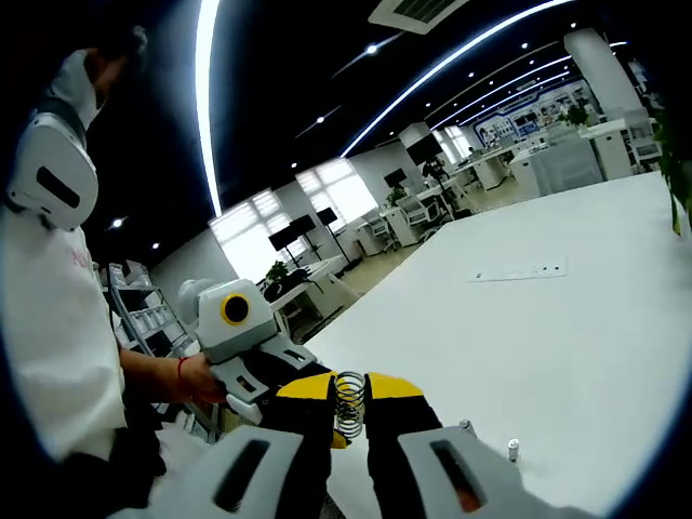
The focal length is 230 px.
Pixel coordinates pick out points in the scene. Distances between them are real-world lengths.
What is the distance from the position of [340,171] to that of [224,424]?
5.65 metres

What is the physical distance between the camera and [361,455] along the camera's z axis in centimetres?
27.2

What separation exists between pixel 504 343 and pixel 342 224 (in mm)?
5149

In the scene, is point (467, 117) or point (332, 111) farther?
point (467, 117)

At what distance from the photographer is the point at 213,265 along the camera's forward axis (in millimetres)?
3967

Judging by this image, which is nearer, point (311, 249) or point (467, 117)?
point (311, 249)

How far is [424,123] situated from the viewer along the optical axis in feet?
17.34

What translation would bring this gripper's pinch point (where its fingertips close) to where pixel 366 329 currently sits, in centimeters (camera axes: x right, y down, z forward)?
(4.5, 12.7, 55.6)

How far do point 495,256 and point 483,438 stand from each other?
54.8 centimetres

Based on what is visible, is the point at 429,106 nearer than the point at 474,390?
No

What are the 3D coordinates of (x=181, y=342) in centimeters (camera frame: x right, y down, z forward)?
(-228.9, 100.9, 234.2)

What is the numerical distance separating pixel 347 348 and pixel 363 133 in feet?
17.21

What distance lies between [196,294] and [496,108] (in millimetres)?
8450

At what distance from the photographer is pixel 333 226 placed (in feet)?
17.16

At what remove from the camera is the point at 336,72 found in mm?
2495

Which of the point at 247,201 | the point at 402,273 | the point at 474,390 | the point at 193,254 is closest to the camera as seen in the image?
the point at 474,390

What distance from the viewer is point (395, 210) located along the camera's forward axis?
3951mm

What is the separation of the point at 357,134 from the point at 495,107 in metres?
4.91

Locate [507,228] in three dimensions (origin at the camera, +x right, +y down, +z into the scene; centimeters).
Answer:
(59.2, -14.7, 70.1)

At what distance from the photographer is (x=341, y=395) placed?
9.8 cm

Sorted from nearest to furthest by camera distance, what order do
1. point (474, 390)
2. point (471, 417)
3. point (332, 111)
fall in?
point (471, 417) < point (474, 390) < point (332, 111)

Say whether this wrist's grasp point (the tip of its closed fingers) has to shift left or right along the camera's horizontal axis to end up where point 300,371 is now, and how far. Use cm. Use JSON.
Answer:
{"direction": "left", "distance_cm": 4.3}

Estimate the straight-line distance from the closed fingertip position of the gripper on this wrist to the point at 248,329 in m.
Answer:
0.12

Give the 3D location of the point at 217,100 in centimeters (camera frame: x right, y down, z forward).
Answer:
(-157.4, -199.8, 181.0)

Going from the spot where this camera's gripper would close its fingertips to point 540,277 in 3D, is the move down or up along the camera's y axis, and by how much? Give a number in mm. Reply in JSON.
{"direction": "up", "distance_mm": 40}

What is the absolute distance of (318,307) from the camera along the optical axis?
310.3cm

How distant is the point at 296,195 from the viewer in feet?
16.09
